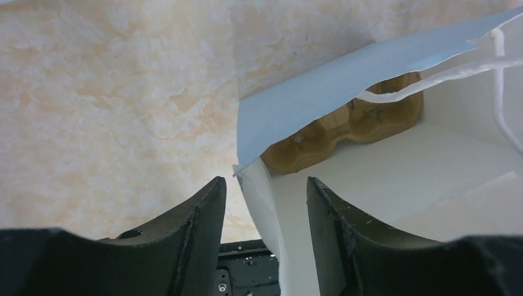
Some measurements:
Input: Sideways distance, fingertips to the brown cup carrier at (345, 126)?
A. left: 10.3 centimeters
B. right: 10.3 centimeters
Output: B. right: 10.3 centimeters
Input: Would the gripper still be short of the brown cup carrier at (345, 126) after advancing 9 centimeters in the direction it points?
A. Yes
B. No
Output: A. Yes
